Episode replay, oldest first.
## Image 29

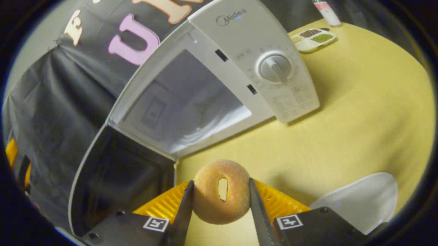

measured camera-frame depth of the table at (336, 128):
178 mm.
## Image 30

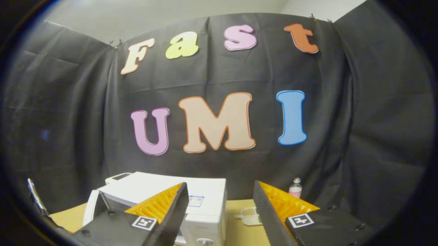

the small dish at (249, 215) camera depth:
518 mm.
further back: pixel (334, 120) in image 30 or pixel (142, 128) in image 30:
Pixel (142, 128) in image 30.
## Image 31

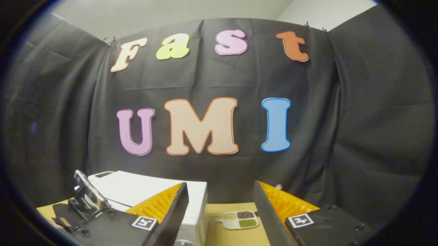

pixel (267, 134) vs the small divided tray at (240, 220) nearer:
The small divided tray at (240, 220).
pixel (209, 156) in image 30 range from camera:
731 mm.
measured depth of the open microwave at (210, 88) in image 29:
402 mm.
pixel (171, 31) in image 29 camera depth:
485 mm.
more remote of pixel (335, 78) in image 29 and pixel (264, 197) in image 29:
Pixel (335, 78) in image 29.
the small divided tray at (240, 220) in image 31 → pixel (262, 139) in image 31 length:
458 mm.
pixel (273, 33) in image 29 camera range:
123 mm.
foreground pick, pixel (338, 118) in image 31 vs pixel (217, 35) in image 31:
Pixel (338, 118) in image 31.
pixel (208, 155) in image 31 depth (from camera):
713 mm.
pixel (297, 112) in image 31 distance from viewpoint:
675 mm.
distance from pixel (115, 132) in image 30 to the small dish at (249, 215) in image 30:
1007 mm.
